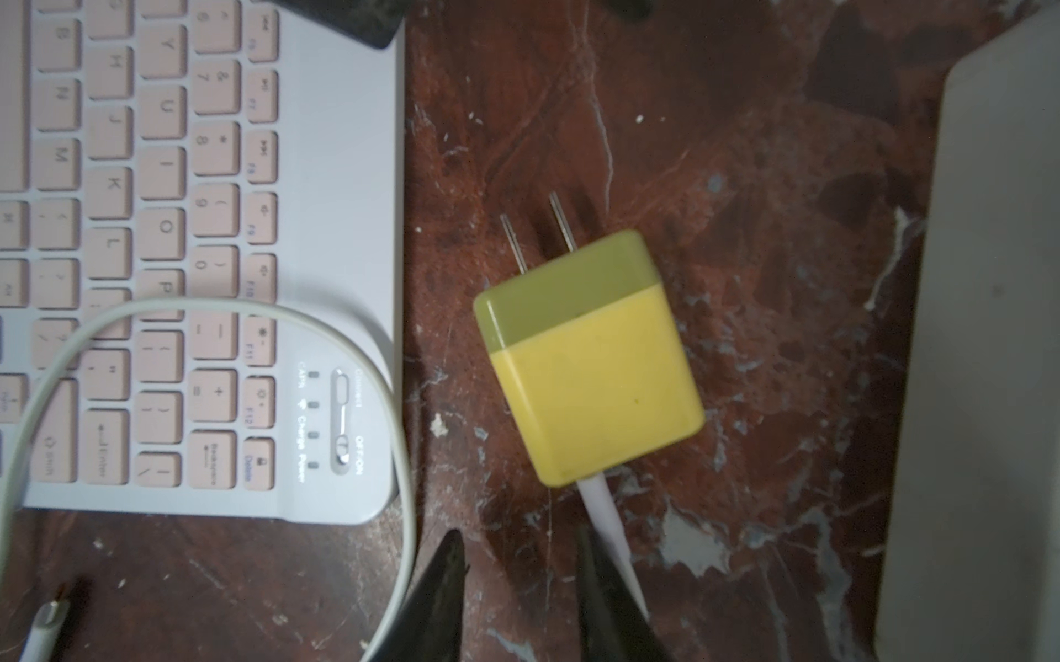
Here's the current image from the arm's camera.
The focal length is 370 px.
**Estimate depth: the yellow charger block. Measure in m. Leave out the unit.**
0.085

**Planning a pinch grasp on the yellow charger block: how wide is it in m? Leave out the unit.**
0.041

